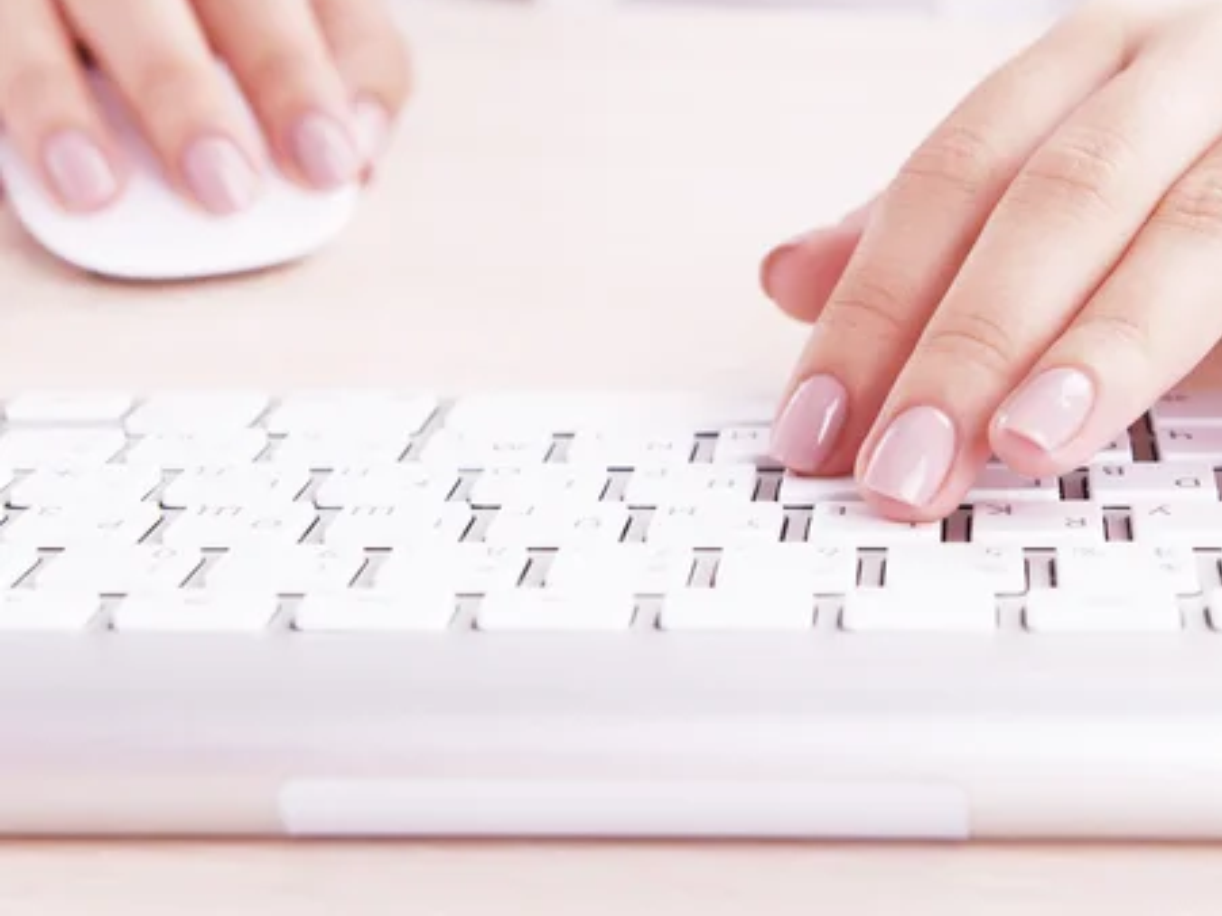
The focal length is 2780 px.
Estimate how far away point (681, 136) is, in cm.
55.6
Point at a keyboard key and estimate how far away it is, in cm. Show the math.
Pixel: (353, 413)
Endpoints: (266, 415), (434, 407)
Size in pixels = √((434 - 266)² + (415 - 407)²) = 168 px
Actual size ≈ 2.3 cm
Distance from the camera = focal length · actual size / size in pixels = 2780 · 2.3 / 168 = 38.1 cm
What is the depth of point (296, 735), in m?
0.302
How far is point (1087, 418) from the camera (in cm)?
35.6
